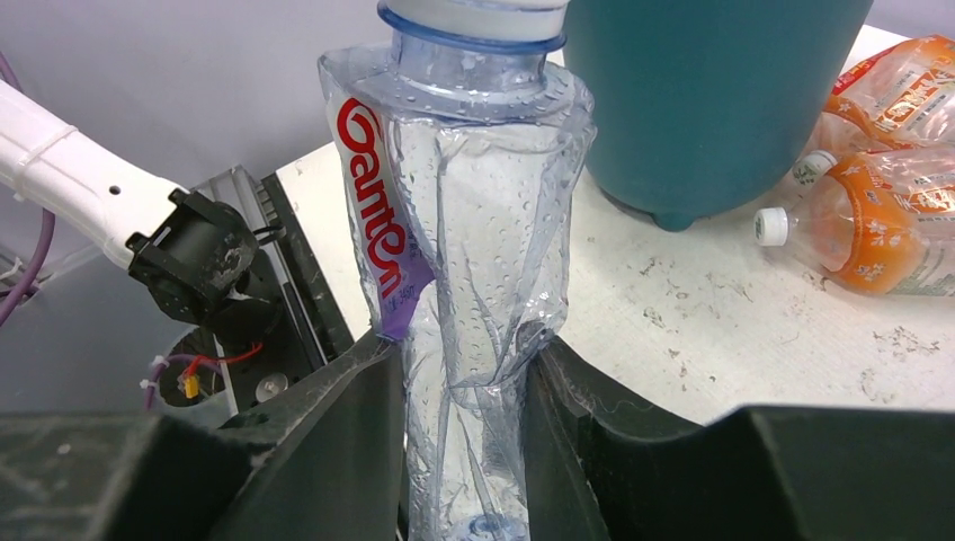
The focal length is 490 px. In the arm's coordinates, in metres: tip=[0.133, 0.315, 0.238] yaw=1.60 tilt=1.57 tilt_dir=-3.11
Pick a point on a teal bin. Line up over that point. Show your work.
Teal bin: at (707, 72)
Going straight down, the gripper lands at: (464, 329)
Error right in the picture ≈ 0.144 m
Error up in the picture ≈ 0.217 m
Picture right, in the arm's axes = (cos(yaw), sin(yaw)) = (cos(1.60), sin(1.60)) = (-0.029, 1.000)
Picture up, in the arm's axes = (-sin(yaw), cos(yaw)) = (-1.000, -0.029)
Move = error right * picture right + error up * picture up = 0.144 * (-0.029, 1.000) + 0.217 * (-1.000, -0.029) = (-0.221, 0.138) m
Goal = tip + move = (0.133, 0.315) + (-0.221, 0.138) = (-0.088, 0.453) m
Distance to move = sqrt((-0.221)^2 + 0.138^2) = 0.261 m
Lined up already (within 0.02 m)? 0.261 >= 0.02, so no
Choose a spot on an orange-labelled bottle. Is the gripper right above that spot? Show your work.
Orange-labelled bottle: at (869, 224)
Going straight down, the gripper lands at: (464, 329)
Error right in the picture ≈ 0.251 m
Error up in the picture ≈ 0.160 m
Picture right, in the arm's axes = (cos(yaw), sin(yaw)) = (cos(1.60), sin(1.60)) = (-0.029, 1.000)
Picture up, in the arm's axes = (-sin(yaw), cos(yaw)) = (-1.000, -0.029)
Move = error right * picture right + error up * picture up = 0.251 * (-0.029, 1.000) + 0.160 * (-1.000, -0.029) = (-0.167, 0.246) m
Goal = tip + move = (0.133, 0.315) + (-0.167, 0.246) = (-0.034, 0.561) m
Distance to move = sqrt((-0.167)^2 + 0.246^2) = 0.297 m
Lined up (within 0.02 m)? 0.297 >= 0.02, so no
